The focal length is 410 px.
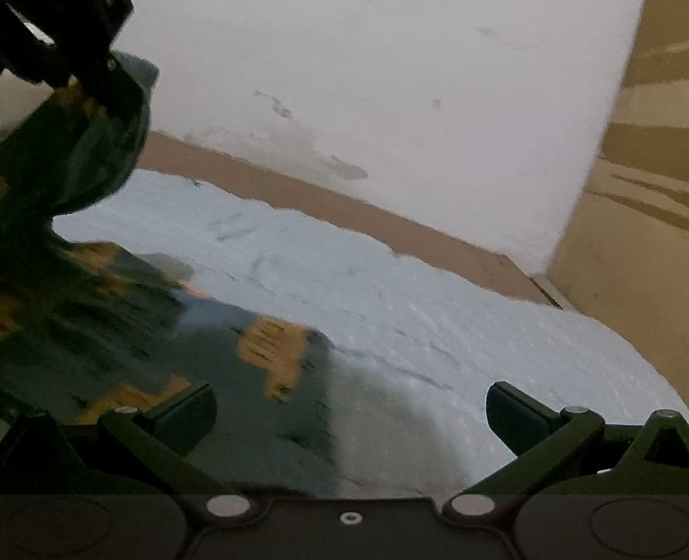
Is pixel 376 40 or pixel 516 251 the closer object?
pixel 376 40

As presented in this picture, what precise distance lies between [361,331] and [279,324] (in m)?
0.10

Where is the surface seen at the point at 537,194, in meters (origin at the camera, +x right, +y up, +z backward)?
(0.678, 0.300, -1.340)

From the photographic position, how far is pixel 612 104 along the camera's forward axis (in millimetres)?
1200

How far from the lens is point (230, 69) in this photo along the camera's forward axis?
52.10 inches

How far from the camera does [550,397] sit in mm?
363

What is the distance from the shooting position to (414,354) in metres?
0.36

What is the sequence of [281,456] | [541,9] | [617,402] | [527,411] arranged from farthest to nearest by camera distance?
[541,9] → [617,402] → [281,456] → [527,411]

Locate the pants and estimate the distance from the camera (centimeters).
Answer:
(84, 325), 20.9 centimeters

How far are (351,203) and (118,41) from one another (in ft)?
3.90

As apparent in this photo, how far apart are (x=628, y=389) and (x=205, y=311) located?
49.5cm

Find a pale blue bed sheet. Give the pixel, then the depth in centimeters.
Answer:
(403, 303), 45.0 centimeters

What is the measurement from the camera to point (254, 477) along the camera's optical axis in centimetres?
16.2

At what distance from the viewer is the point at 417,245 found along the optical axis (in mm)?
1052

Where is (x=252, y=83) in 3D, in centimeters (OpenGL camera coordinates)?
(-32.4, 68.9, -133.4)

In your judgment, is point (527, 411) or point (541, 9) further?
point (541, 9)

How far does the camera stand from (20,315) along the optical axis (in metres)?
0.19

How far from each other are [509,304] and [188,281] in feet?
1.49

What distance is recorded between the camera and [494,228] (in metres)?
1.40
